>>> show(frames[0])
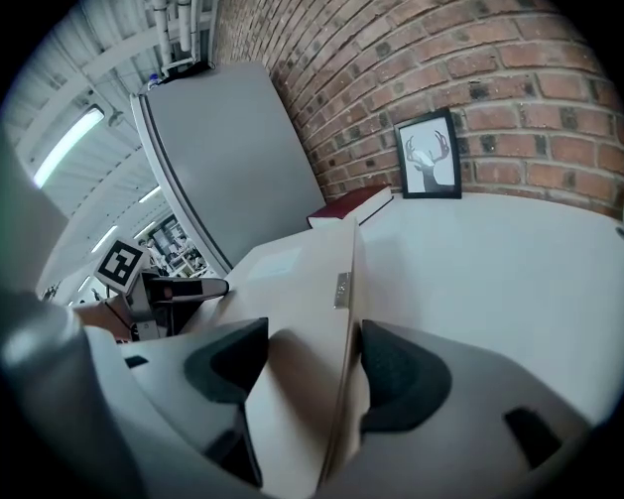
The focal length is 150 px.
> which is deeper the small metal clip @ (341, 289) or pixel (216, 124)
pixel (216, 124)
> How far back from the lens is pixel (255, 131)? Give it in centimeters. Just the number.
46.1
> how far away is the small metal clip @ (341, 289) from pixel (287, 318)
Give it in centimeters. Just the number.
4.7
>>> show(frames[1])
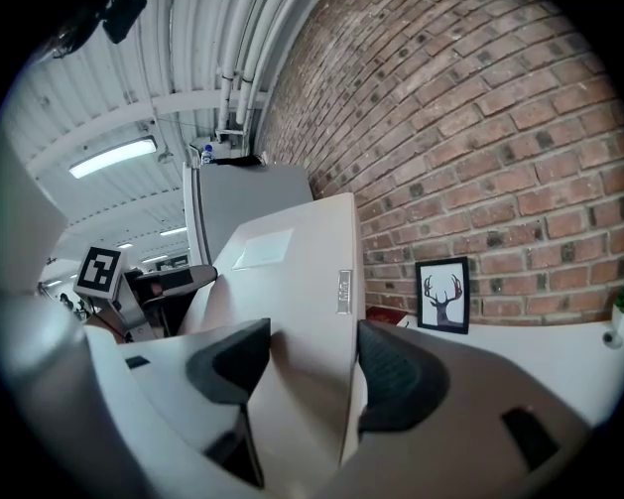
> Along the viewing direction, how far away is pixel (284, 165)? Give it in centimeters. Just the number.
66.9
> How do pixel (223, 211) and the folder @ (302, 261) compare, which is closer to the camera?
folder @ (302, 261)
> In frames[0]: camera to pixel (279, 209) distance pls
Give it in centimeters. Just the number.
57.7
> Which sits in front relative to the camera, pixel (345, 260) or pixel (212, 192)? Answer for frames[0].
pixel (345, 260)
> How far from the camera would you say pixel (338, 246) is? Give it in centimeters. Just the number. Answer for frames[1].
12.0
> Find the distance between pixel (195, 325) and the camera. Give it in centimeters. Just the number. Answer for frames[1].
12.9
